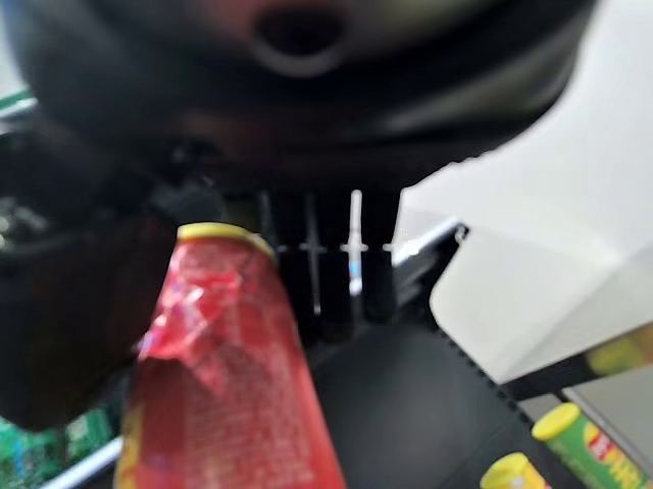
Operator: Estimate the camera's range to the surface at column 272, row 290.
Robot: 104 millimetres.
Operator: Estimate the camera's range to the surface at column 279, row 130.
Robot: 54 millimetres.
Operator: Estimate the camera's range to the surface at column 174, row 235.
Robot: 68 millimetres.
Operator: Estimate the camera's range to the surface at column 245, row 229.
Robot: 123 millimetres.
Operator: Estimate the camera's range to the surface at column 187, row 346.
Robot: 80 millimetres.
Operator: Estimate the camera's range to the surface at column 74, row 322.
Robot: 61 millimetres.
